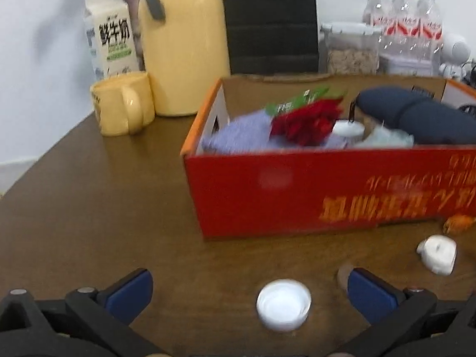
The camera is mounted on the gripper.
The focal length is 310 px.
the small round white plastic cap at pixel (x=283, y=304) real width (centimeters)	3
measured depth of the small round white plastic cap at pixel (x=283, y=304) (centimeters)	16
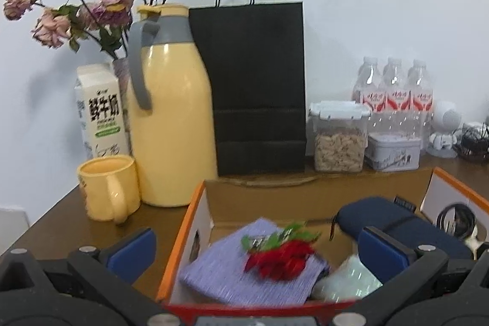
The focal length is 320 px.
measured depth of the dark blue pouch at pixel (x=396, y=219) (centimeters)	27
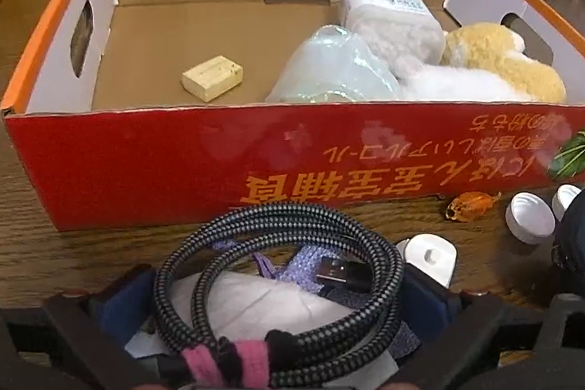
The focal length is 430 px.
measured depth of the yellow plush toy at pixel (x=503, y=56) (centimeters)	22
